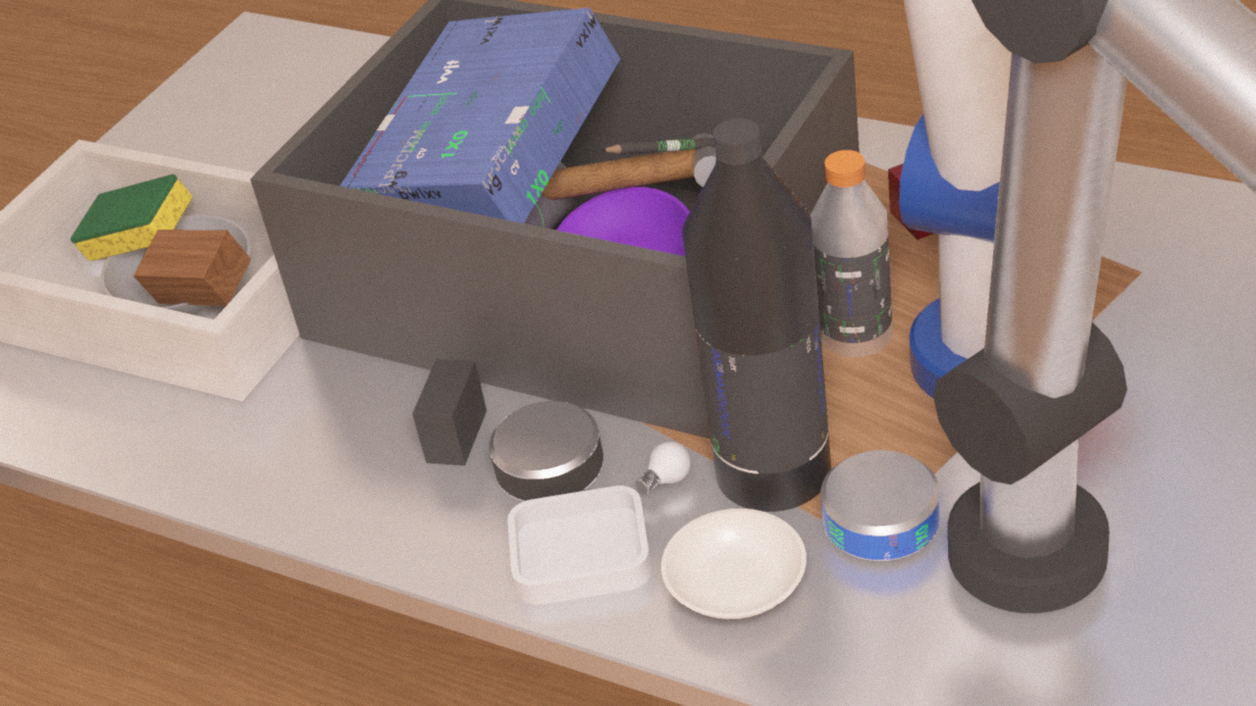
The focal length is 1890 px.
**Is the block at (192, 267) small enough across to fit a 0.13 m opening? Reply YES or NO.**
YES

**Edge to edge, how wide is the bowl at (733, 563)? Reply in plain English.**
Just about 0.10 m.

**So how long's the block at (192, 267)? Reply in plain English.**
Approximately 0.09 m.

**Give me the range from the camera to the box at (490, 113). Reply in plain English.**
Around 1.50 m.

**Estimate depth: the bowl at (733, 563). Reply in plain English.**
I'd estimate 1.36 m.

